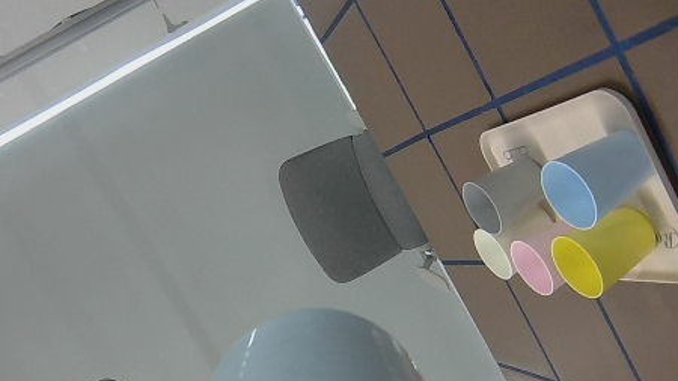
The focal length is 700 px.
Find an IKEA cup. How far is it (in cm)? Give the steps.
Pixel: (499, 199)
Edges: (494, 170), (519, 222)
Size in the image = sqrt((519 - 494)**2 + (222 - 170)**2) = 58 px
Physical size ~ 7.2 cm
Depth = focal length * physical size / size in the image = 700 * 7.2 / 58 = 86.9 cm
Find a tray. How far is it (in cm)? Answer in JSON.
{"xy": [567, 127], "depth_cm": 76.1}
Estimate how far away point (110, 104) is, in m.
2.123
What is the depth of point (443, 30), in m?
0.880
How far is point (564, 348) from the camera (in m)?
1.089
